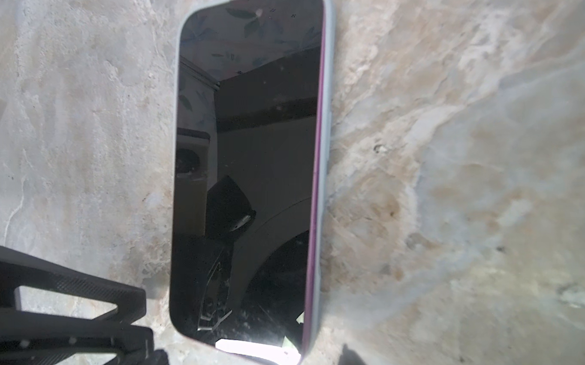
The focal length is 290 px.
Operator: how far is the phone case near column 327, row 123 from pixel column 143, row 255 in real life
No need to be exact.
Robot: The distance is about 13 centimetres.
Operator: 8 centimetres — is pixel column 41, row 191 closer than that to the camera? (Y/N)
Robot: N
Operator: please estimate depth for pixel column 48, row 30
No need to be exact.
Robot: Depth: 18 centimetres.
